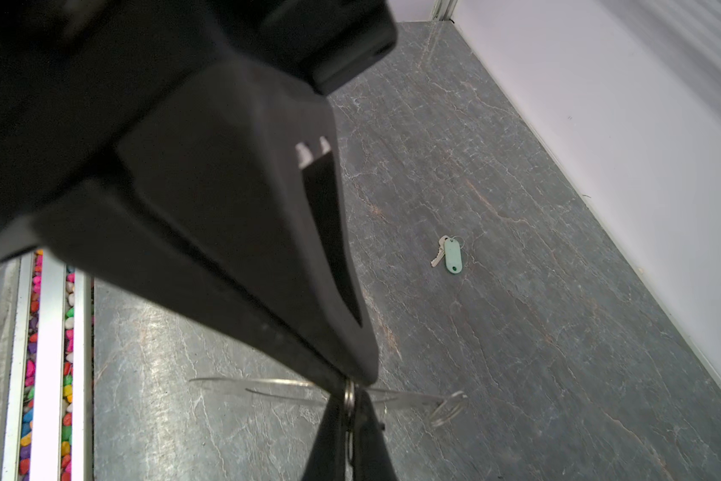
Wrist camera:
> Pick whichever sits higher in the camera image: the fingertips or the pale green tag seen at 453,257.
The pale green tag seen at 453,257.
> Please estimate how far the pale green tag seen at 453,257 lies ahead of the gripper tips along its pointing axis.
28 cm.
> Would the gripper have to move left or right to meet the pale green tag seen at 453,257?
Right.
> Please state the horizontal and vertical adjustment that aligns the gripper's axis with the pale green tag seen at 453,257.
15 cm to the right / 10 cm down.
